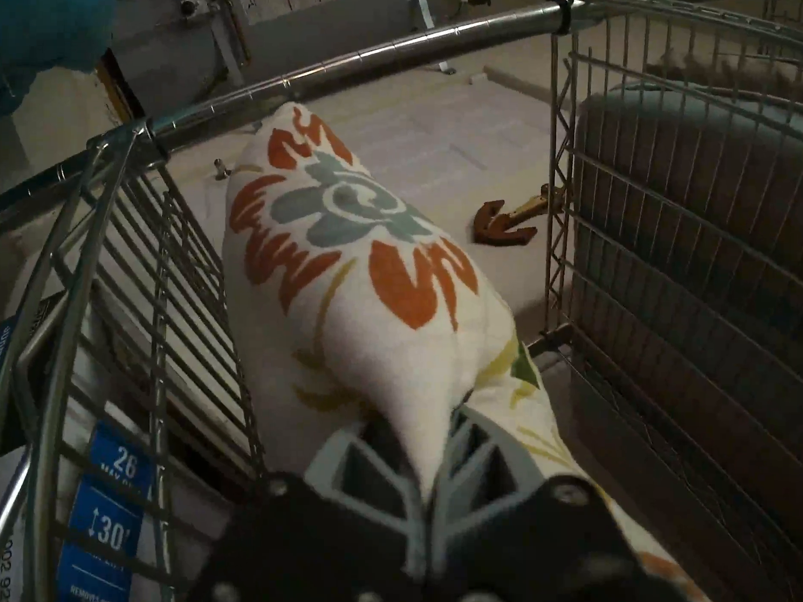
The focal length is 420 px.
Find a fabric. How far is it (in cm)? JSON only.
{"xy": [360, 312], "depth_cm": 10.0}
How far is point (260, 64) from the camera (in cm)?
163.3
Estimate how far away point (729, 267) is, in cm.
30.3
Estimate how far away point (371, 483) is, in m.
0.08
